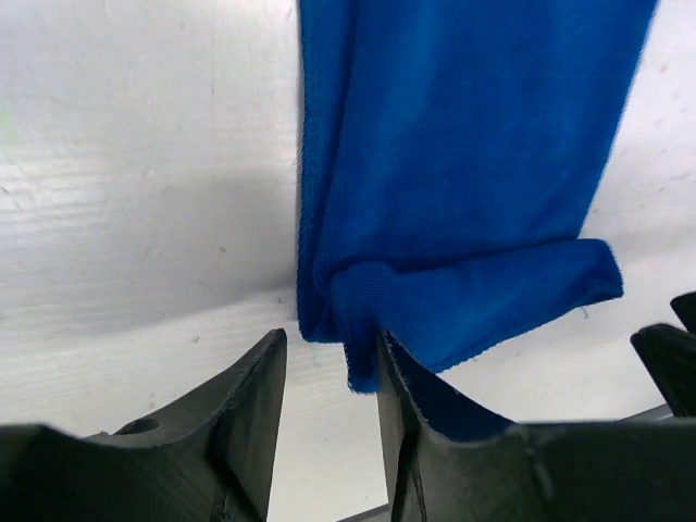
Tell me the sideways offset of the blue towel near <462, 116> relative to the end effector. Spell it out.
right by five centimetres

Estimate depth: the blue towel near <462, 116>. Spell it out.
sixteen centimetres

